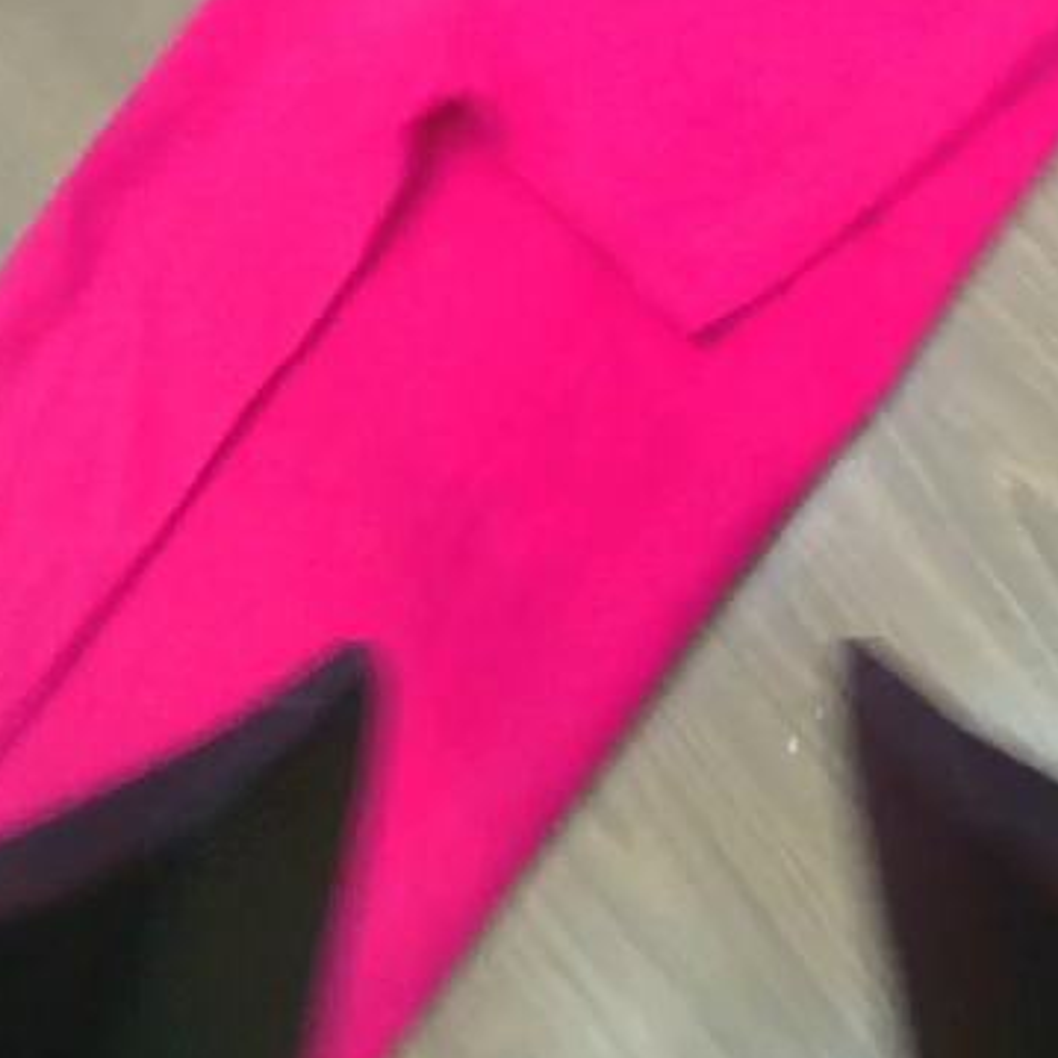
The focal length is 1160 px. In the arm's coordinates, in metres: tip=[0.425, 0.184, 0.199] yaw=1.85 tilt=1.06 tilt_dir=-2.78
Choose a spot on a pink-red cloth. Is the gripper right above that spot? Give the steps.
Pink-red cloth: pixel (576, 154)
Going straight down, the gripper lands at: (722, 698)
Offset right in the image ≈ -0.038 m
Offset up in the image ≈ 0.160 m
Image right, in the arm's axes = (cos(yaw), sin(yaw)) = (cos(1.85), sin(1.85)) = (-0.276, 0.961)
Image up, in the arm's axes = (-sin(yaw), cos(yaw)) = (-0.961, -0.276)
Move = offset right * image right + offset up * image up = -0.038 * (-0.276, 0.961) + 0.160 * (-0.961, -0.276) = (-0.143, -0.081) m
Goal = tip + move = (0.425, 0.184) + (-0.143, -0.081) = (0.282, 0.103) m
Distance to move = sqrt((-0.143)^2 + (-0.081)^2) = 0.164 m
Lined up (within 0.02 m)? 0.164 >= 0.02, so no
